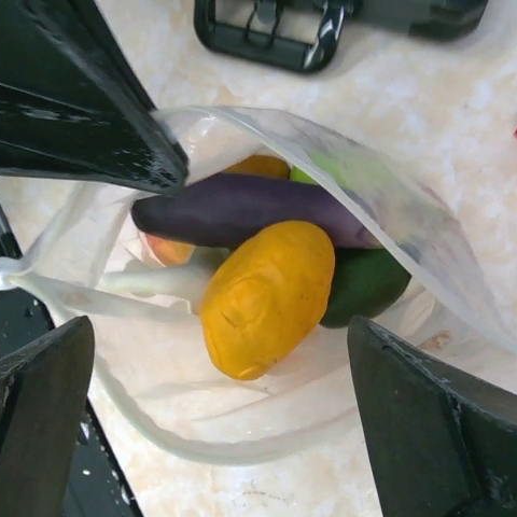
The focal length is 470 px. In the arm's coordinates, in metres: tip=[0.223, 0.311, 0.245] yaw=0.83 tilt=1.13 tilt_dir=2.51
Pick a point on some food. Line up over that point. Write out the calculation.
Food: pixel (267, 296)
Spot straight below the gripper: (266, 345)
Error right in the picture ≈ 0.002 m
Error up in the picture ≈ 0.024 m
Picture right, in the arm's axes = (cos(yaw), sin(yaw)) = (cos(0.83), sin(0.83)) = (0.675, 0.738)
Picture up, in the arm's axes = (-sin(yaw), cos(yaw)) = (-0.738, 0.675)
Move = error right * picture right + error up * picture up = 0.002 * (0.675, 0.738) + 0.024 * (-0.738, 0.675) = (-0.016, 0.018) m
Target = tip + move = (0.223, 0.311) + (-0.016, 0.018) = (0.207, 0.329) m
Distance to move = sqrt((-0.016)^2 + 0.018^2) = 0.024 m
Lined up to begin with (within 0.02 m)? 0.024 >= 0.02, so no
